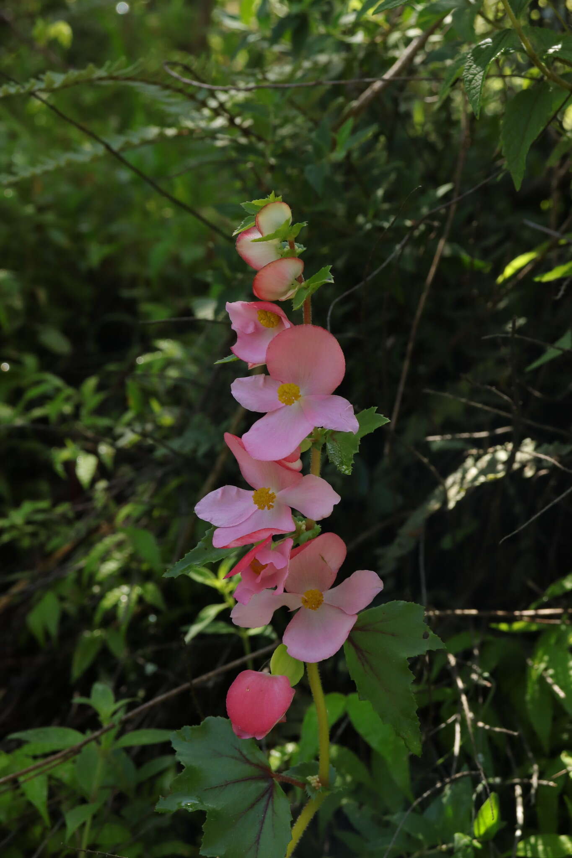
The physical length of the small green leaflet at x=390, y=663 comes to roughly 5.4 centimetres.
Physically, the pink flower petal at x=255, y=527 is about 2.9 centimetres in length.
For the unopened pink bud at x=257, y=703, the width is 2.5 centimetres.
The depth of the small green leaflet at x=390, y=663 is 34.4 centimetres.
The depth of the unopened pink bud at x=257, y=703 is 33.7 centimetres.
